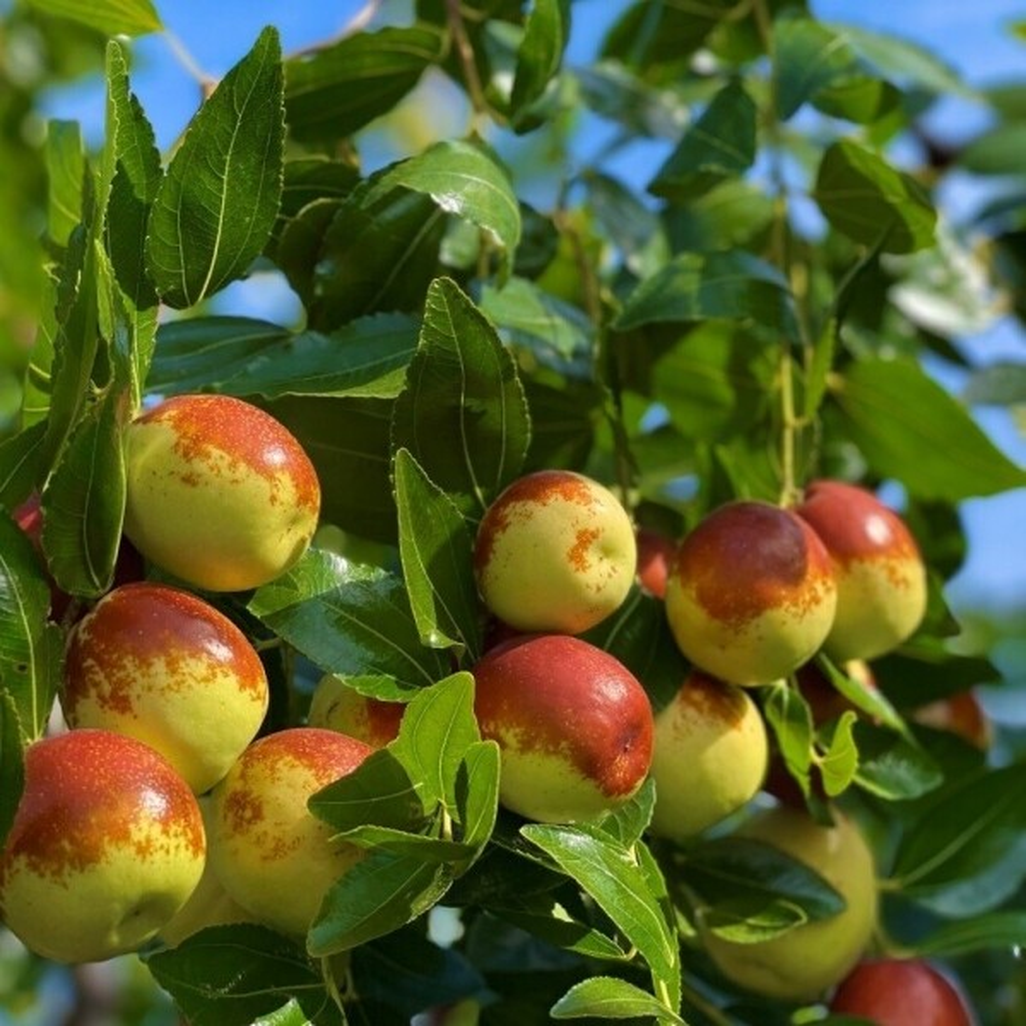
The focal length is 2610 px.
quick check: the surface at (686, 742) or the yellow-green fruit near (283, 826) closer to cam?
yellow-green fruit near (283, 826)

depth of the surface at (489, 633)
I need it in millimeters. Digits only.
483

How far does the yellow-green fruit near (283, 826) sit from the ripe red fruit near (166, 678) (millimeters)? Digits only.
31

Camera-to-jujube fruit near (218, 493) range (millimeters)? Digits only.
439

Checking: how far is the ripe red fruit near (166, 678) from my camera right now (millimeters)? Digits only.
425

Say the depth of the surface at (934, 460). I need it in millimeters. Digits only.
595

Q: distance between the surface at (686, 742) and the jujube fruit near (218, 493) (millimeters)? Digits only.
110

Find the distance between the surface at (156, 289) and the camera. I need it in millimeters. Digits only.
462

